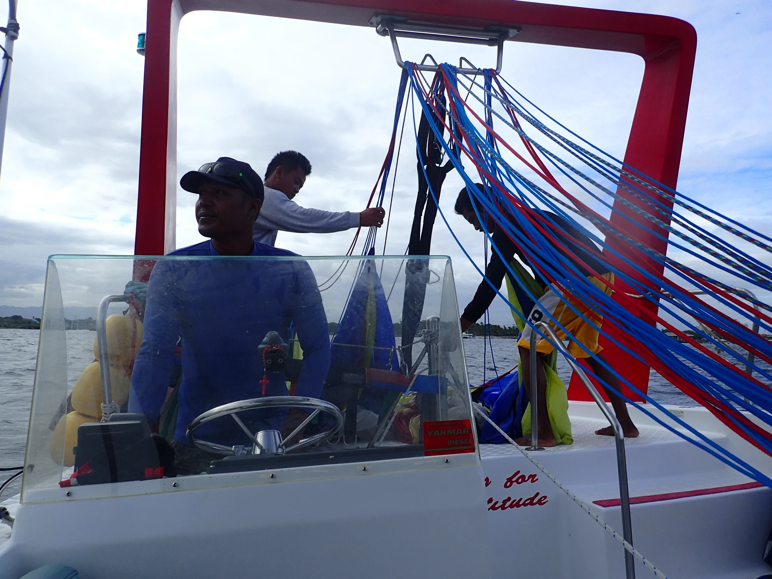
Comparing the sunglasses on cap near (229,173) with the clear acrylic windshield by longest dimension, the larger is the clear acrylic windshield.
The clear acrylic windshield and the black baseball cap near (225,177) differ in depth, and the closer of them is the clear acrylic windshield.
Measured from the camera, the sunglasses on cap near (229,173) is 2.28m away.
